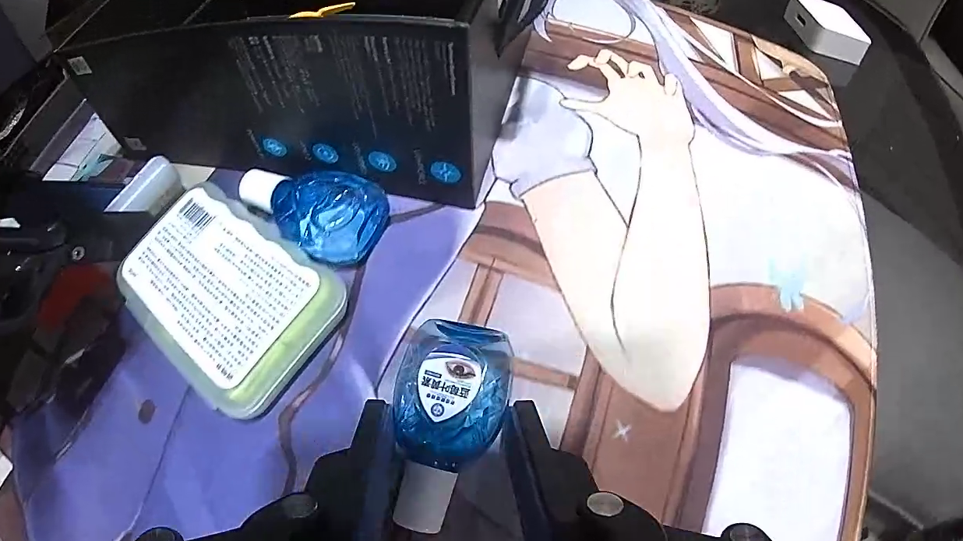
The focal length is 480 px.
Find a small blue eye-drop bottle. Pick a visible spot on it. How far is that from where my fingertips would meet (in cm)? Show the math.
Where the fingertips would meet: at (452, 430), depth: about 12.9 cm
Small blue eye-drop bottle: at (454, 375), depth: about 11.3 cm
Ahead = object depth - fingertip depth = 11.3 - 12.9 = -1.6 cm
Right of the fingertips: about 0.0 cm
Down from the fingertips: about -1.8 cm
Total distance = sqrt(ahead^2 + right^2 + down^2) = sqrt((-1.6)^2 + 0.0^2 + (-1.8)^2) = 2.4 cm
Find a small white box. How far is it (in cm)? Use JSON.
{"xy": [809, 23], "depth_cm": 20.4}
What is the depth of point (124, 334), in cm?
14.8
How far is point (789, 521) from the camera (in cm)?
10.7
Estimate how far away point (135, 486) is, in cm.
12.4
